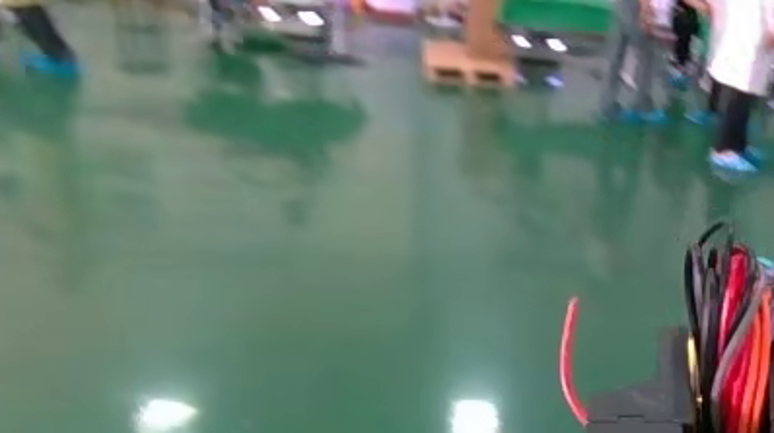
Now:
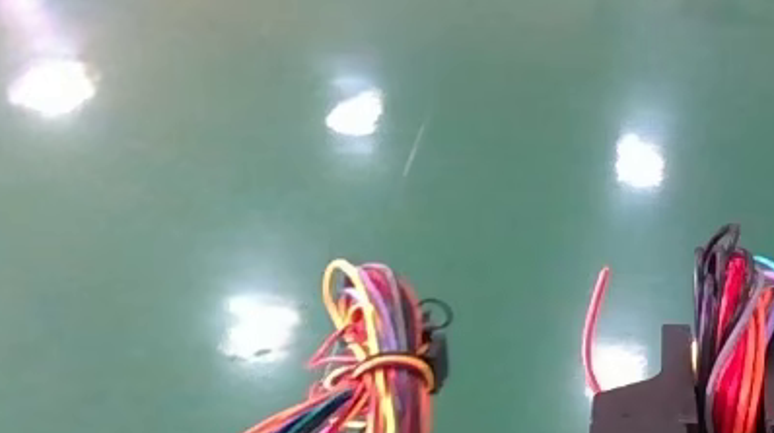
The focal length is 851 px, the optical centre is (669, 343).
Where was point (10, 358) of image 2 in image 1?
out of view
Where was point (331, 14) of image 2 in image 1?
[136, 323]
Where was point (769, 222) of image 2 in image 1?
out of view
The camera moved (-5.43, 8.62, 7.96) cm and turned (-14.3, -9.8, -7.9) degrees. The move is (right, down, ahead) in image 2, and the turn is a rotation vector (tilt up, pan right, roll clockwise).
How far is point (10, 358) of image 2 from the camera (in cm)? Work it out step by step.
Same point in image 1: out of view, so can't triangulate
Estimated depth ≈ 141.5 cm
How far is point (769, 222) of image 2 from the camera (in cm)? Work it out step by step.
Same point in image 1: out of view, so can't triangulate
Estimated depth ≈ 190.1 cm
